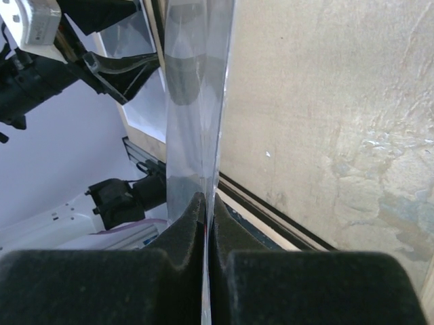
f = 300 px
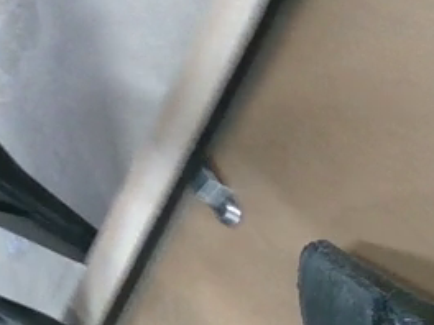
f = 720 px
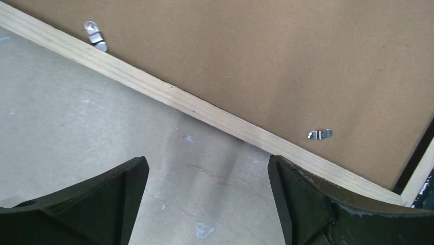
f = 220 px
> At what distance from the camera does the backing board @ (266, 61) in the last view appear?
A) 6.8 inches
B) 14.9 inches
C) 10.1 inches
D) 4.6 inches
A
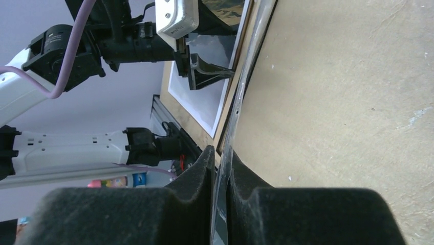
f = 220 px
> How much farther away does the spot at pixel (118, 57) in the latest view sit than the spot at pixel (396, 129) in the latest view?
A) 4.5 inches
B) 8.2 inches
A
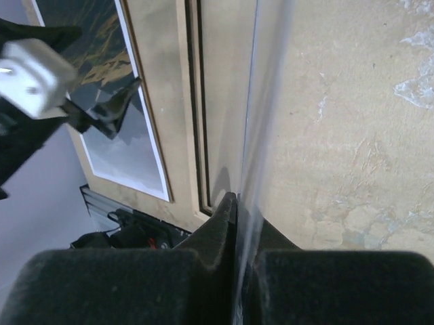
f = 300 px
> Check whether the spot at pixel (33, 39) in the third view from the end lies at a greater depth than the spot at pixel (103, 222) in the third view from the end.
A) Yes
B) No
A
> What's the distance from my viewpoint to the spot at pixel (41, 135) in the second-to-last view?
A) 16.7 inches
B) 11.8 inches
A
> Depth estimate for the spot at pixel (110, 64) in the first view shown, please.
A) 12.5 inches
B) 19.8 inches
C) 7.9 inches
A
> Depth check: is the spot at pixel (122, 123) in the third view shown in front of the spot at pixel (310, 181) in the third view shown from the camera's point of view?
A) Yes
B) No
B
